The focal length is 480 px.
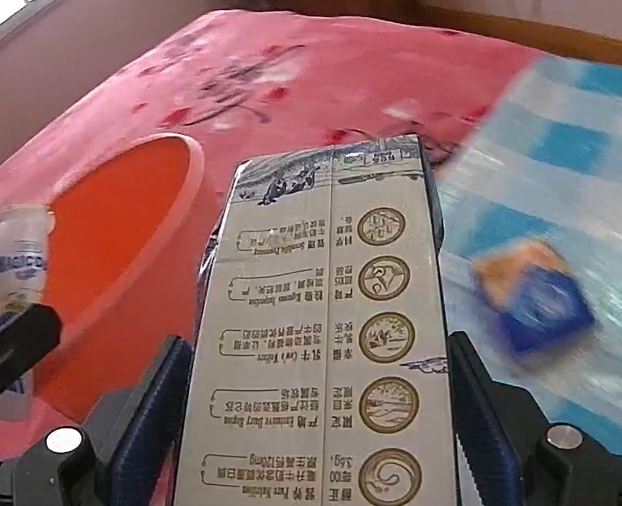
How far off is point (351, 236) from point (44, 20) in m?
2.749

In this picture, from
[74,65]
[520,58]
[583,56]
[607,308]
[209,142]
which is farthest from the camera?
[74,65]

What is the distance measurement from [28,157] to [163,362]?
5.360 ft

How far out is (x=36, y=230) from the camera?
7.06 inches

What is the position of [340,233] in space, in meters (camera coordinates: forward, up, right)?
(0.113, 0.005, 0.007)

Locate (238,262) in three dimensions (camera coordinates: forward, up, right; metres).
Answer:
(0.116, -0.002, -0.018)

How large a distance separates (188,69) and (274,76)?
1.365ft

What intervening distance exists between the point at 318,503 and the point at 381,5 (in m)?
2.152

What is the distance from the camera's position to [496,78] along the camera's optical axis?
0.629 m

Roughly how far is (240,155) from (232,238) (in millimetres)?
672

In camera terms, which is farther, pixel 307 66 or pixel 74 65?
pixel 74 65

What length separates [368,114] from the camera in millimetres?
696

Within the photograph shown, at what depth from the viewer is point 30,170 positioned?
1.265 meters

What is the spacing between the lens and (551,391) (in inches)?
9.30

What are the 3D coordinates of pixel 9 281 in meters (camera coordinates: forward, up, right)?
(0.166, -0.013, -0.120)

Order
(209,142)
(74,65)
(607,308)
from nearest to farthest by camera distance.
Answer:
(607,308)
(209,142)
(74,65)

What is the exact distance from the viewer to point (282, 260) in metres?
0.113

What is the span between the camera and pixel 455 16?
6.021ft

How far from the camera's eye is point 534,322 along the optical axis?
0.824 ft

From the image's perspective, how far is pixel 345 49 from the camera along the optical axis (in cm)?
87.1

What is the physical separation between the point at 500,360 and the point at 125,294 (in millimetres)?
207

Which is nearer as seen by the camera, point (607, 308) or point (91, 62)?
point (607, 308)

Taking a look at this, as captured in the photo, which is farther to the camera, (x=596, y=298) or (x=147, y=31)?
(x=147, y=31)
